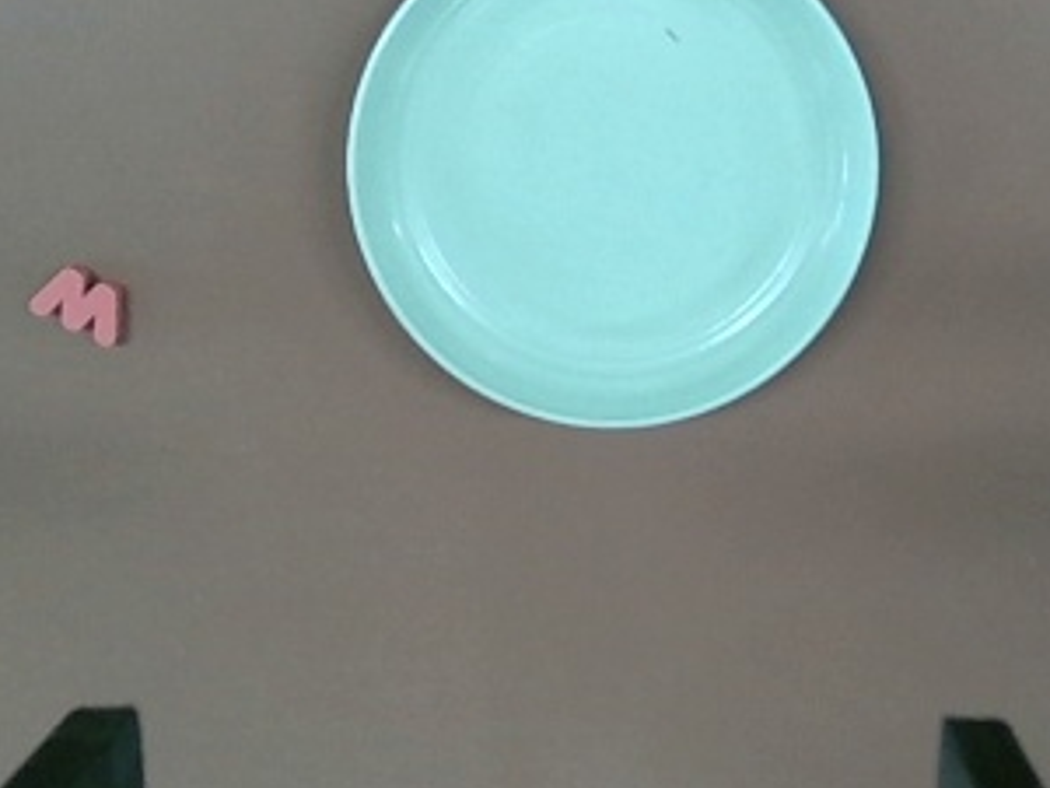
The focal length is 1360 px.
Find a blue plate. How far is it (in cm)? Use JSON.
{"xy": [614, 162], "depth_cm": 52.6}
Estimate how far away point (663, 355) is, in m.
0.539
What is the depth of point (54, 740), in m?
0.140
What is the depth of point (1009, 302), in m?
0.543
